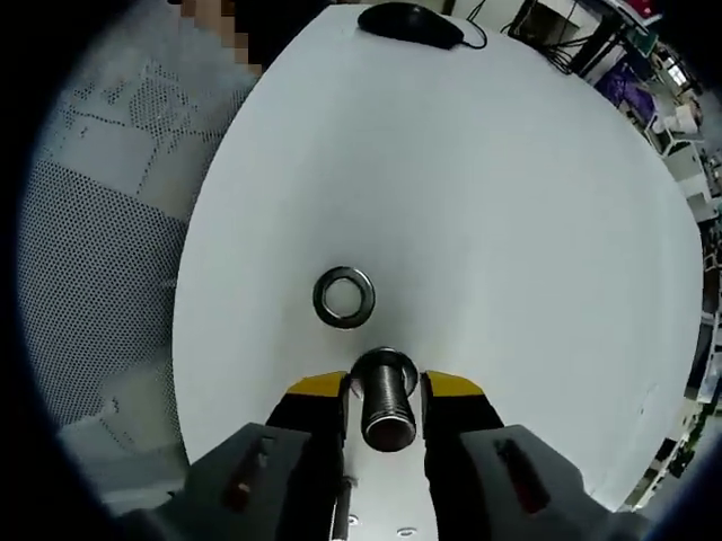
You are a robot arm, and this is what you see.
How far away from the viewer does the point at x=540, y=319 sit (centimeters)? That's 14.1 cm.
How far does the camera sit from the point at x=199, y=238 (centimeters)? 14.0 cm, roughly.
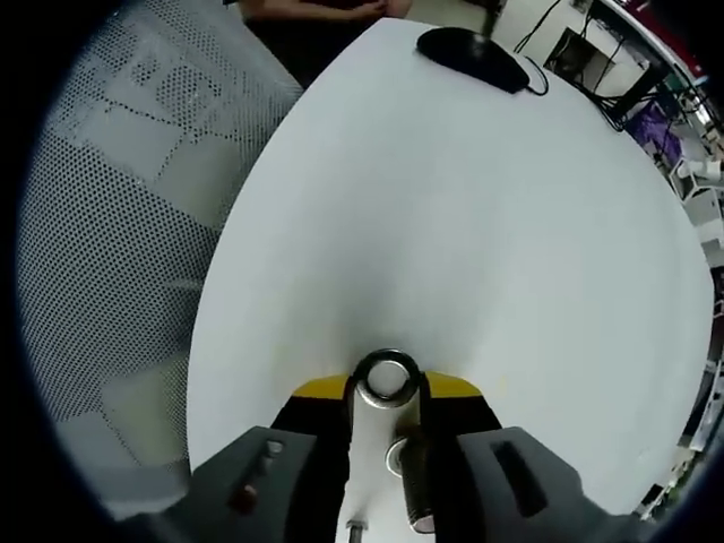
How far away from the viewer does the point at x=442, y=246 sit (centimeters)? That's 13.5 cm.
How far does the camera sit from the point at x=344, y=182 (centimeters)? 14.1 cm, roughly.
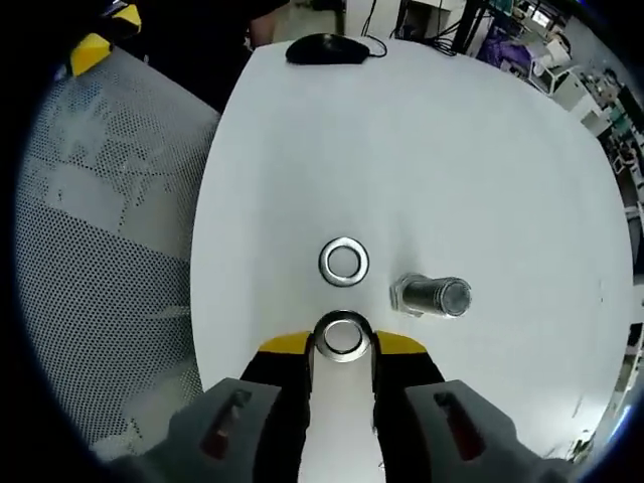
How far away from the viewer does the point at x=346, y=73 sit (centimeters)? That's 20.8 cm.
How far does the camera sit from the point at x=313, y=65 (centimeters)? 21.4 cm, roughly.
